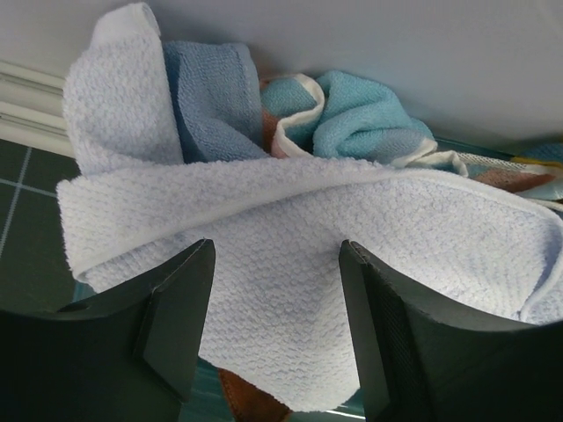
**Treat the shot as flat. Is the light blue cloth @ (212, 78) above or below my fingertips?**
The light blue cloth @ (212, 78) appears above the fingertips in the shot.

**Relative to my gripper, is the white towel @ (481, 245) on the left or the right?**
It's right for the white towel @ (481, 245).

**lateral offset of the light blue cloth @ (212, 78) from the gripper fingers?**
Best guess: 3.1 cm left.

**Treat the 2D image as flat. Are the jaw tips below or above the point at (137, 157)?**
The jaw tips appear below the point at (137, 157) in the 2D image.

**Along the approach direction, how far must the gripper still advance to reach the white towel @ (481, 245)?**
The white towel @ (481, 245): 0.8 cm.

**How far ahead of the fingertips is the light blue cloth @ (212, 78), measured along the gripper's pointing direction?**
The light blue cloth @ (212, 78): 6.9 cm.

